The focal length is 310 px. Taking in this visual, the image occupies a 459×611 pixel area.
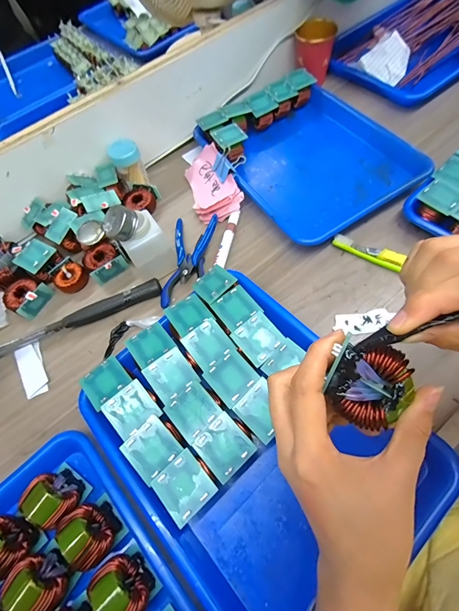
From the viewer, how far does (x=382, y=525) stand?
15.0cm

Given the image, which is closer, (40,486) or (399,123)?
(40,486)

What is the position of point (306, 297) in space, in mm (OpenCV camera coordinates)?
(101, -11, 402)

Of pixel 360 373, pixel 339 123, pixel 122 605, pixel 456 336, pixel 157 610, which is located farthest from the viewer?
pixel 339 123

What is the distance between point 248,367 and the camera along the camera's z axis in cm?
32.0

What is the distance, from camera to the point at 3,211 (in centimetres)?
45.0

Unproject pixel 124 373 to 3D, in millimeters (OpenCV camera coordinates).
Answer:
(-115, 74, 332)

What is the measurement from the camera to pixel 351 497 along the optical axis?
151mm

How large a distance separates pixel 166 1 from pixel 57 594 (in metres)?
0.838

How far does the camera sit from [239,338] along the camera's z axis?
1.093 ft

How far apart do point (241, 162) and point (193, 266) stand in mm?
195

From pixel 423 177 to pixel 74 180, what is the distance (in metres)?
0.520

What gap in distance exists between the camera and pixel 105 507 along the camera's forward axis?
30.7 cm

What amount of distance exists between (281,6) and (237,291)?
20.49 inches

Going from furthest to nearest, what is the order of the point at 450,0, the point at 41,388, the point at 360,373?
the point at 450,0 > the point at 41,388 > the point at 360,373

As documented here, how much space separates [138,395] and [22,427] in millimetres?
172

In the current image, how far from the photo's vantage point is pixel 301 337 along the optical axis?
0.349 metres

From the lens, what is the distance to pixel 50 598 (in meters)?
0.258

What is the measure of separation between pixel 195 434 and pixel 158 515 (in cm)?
8.1

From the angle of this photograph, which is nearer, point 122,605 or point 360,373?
point 360,373

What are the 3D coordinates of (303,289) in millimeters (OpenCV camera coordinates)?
(99, -21, 408)

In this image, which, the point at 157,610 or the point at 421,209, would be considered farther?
the point at 421,209

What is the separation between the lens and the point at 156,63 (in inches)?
18.43
